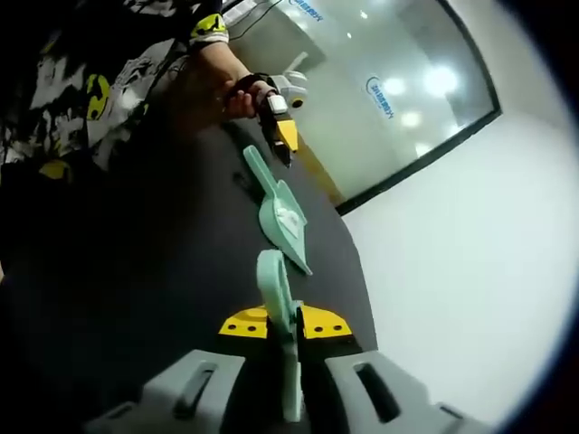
pixel (214, 61) depth (from camera): 10 inches
pixel (170, 306) depth estimate: 4 inches
pixel (332, 172) distance from viewpoint: 41 inches
depth of pixel (382, 77): 28 inches
camera-to-pixel (362, 173) distance: 40 inches
Distance (pixel (335, 120), pixel (332, 172)): 12 inches
distance from camera to pixel (247, 193): 11 inches
straight-line distance pixel (362, 173) to pixel (214, 61): 37 inches
